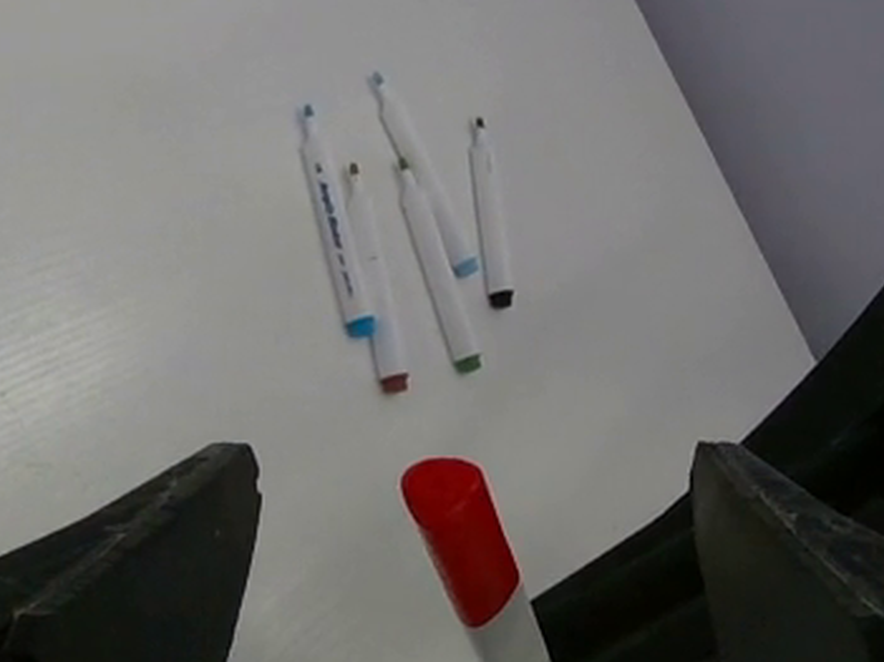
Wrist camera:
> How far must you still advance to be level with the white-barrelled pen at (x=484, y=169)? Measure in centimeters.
33.4 centimetres
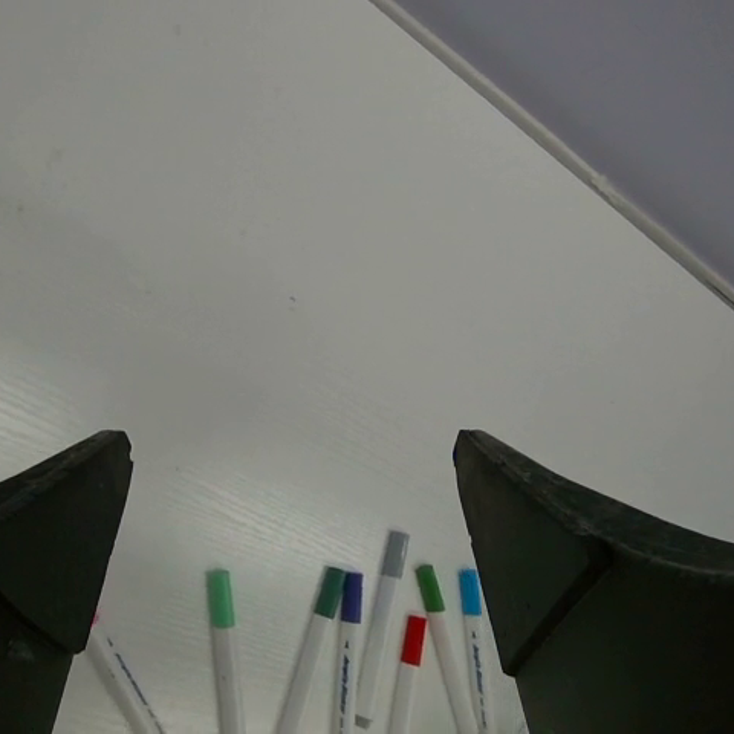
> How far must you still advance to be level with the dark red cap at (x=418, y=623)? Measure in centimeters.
4.1 centimetres
